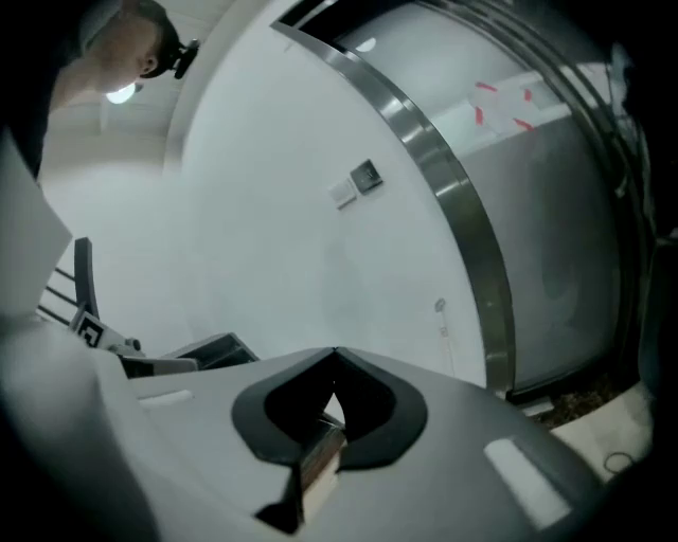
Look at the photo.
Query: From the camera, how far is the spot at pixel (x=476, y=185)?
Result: 37.8 cm
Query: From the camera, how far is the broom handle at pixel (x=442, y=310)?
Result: 46.4 cm
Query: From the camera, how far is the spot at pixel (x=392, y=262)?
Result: 52.4 cm
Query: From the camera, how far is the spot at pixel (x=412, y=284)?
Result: 50.2 cm
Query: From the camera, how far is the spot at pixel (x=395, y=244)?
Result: 50.8 cm
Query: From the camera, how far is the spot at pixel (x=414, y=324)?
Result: 51.9 cm
